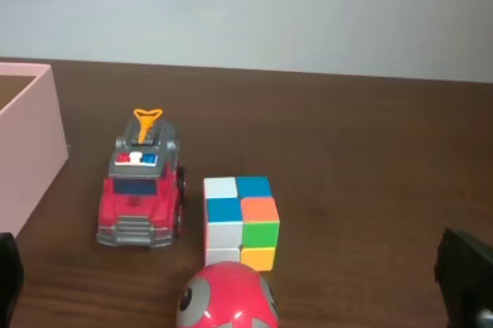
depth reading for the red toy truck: 30.4 cm.
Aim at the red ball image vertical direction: Down.
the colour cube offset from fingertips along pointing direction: 14.9 cm.
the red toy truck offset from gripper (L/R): Left by 5.8 cm.
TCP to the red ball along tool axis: 8.3 cm.
